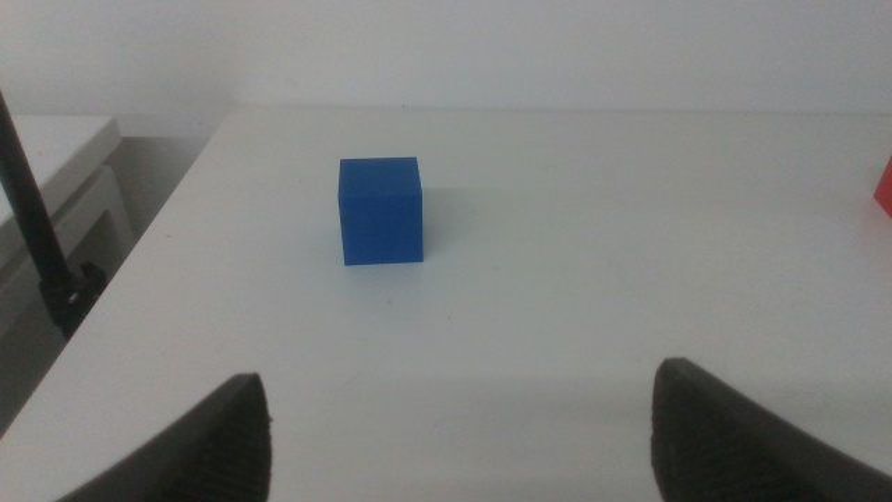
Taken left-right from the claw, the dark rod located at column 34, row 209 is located 282 millimeters to the left.
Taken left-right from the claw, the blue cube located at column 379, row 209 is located 43 millimeters to the left.
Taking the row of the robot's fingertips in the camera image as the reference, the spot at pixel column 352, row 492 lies below it.
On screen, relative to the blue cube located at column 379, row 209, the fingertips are lower.
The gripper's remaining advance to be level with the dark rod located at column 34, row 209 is 313 millimeters.
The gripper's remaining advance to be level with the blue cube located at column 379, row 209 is 262 millimeters.
